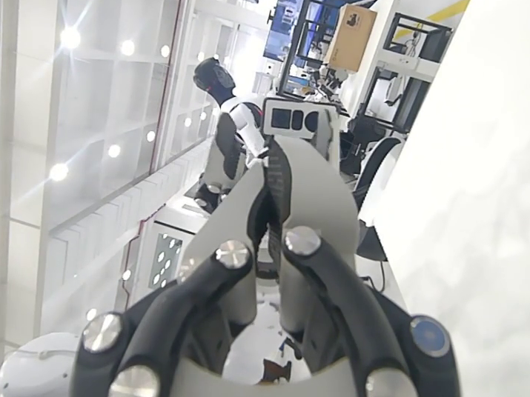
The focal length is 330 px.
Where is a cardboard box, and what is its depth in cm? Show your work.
Pixel: (353, 28)
Edge pixels: (340, 68), (360, 6)
Apparent size = √((360 − 340)² + (68 − 6)²) = 65 px
True size ≈ 32.6 cm
Depth = focal length × true size ÷ apparent size = 330 × 32.6 ÷ 65 = 165.5 cm
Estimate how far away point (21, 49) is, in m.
2.957
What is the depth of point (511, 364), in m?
0.228
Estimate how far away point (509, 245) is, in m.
0.266
